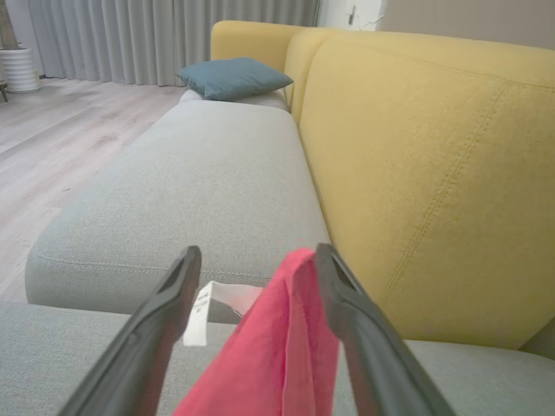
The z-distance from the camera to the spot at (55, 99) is 239 centimetres.
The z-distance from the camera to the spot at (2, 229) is 94 centimetres.
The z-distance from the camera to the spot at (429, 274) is 38 centimetres.
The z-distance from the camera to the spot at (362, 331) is 7 centimetres.
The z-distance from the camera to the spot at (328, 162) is 74 centimetres.
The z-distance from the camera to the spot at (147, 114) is 230 centimetres.
